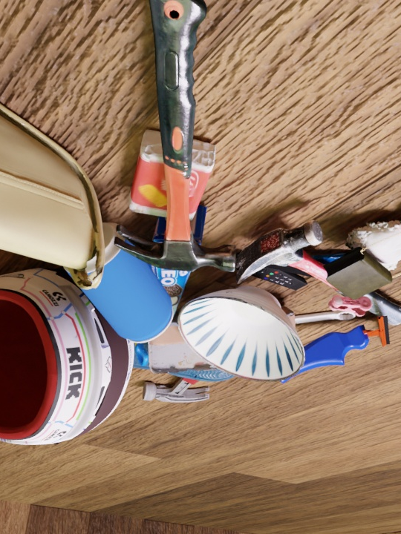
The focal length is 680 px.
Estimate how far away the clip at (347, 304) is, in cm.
92.6
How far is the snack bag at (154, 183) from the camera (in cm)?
73.7
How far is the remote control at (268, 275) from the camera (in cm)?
94.3
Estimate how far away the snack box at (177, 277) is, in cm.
88.4
